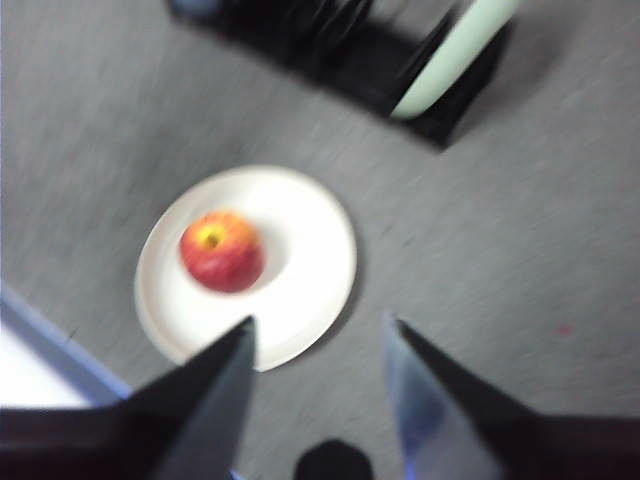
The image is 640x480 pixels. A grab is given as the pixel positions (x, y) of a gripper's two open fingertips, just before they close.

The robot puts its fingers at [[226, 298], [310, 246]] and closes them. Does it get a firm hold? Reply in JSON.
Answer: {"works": false, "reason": "slips"}

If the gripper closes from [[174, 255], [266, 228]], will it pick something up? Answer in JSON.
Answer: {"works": true}

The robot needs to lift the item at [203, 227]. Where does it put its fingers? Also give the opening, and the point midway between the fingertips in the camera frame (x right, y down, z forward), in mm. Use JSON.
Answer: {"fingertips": [[180, 283], [267, 230]], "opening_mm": 90, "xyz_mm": [-93, 16, 409]}

